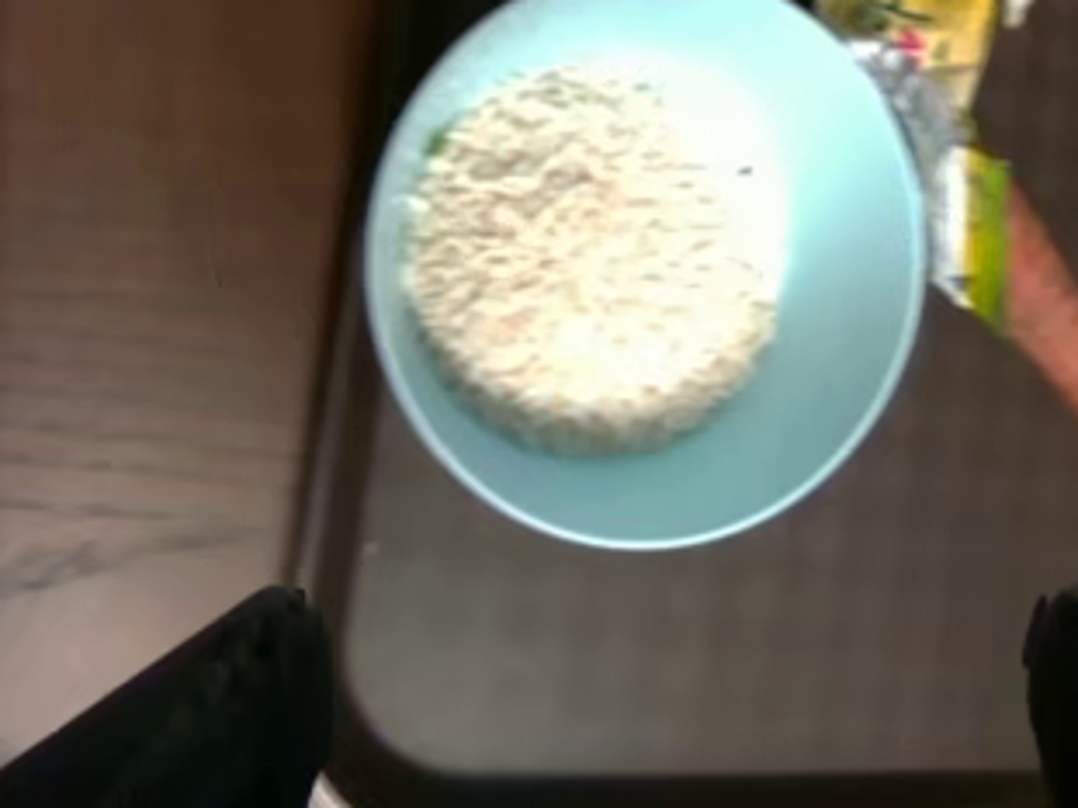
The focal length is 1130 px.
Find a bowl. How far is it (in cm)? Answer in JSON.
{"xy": [670, 19], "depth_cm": 24.2}
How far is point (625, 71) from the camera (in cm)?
26.0
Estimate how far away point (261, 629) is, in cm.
8.6
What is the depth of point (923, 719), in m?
0.310
